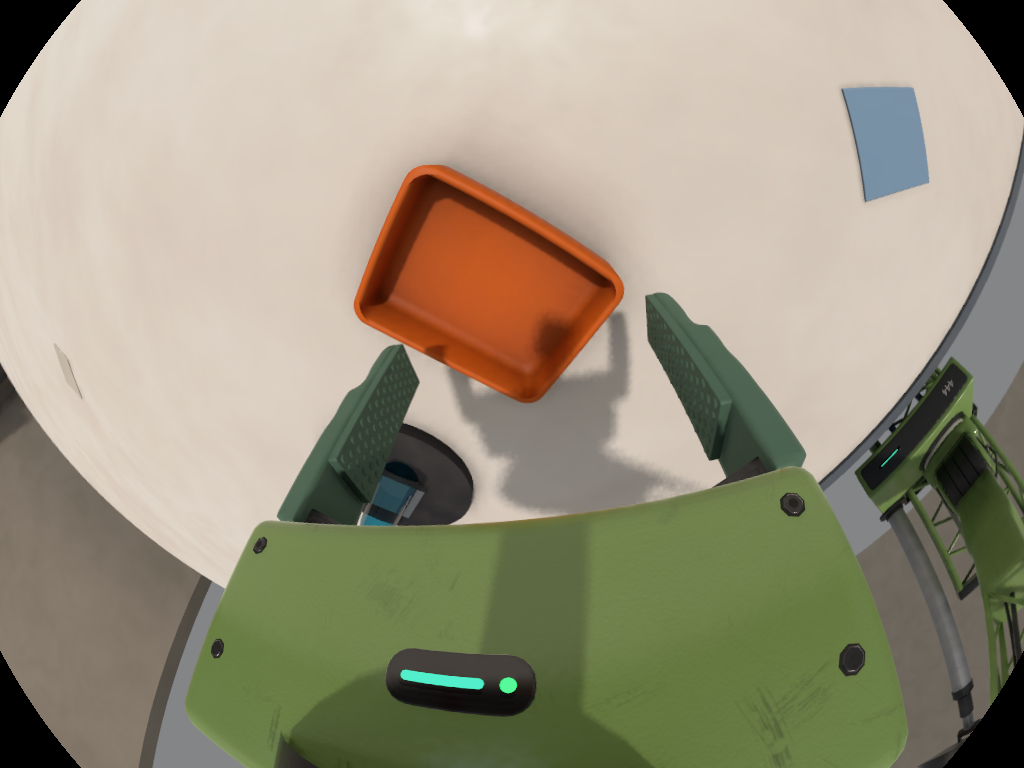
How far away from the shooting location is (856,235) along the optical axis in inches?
6.20

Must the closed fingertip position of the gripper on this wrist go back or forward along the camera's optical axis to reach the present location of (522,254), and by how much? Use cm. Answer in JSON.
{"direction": "forward", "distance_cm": 5.0}

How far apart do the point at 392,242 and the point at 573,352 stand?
0.402ft

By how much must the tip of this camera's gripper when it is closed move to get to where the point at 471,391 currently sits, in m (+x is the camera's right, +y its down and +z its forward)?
(-0.036, 0.024, 0.117)

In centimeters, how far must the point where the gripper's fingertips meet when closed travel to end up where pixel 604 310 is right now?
6.3

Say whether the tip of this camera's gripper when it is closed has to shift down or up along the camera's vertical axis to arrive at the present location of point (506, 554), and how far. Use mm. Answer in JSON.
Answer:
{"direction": "down", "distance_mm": 42}

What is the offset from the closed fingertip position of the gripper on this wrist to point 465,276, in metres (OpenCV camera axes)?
(-0.033, -0.047, 0.059)

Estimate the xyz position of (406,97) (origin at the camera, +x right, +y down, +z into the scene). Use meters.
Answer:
(-0.060, -0.162, 0.143)

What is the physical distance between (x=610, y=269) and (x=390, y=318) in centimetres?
13.2

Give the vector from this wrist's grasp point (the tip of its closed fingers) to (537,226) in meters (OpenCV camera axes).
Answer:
(0.007, -0.058, 0.012)

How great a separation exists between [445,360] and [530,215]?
9.7cm

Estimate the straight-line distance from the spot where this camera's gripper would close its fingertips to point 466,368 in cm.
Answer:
7.3

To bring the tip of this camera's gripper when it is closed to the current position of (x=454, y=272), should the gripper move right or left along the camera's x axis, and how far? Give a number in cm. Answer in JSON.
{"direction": "left", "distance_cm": 4.0}

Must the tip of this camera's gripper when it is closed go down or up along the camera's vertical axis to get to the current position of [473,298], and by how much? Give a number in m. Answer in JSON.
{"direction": "up", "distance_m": 0.035}

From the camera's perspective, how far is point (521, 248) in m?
0.193

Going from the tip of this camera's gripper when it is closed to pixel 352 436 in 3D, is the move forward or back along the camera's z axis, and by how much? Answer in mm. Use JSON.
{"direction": "back", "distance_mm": 43}

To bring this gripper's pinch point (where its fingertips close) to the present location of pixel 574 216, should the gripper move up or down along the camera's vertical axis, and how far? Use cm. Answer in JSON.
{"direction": "up", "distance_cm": 7.9}

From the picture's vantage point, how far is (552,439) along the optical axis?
11.31 inches

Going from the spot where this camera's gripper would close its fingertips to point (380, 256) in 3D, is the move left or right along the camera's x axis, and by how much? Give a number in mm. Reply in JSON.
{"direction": "left", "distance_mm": 77}

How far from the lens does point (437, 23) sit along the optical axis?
11.5 centimetres
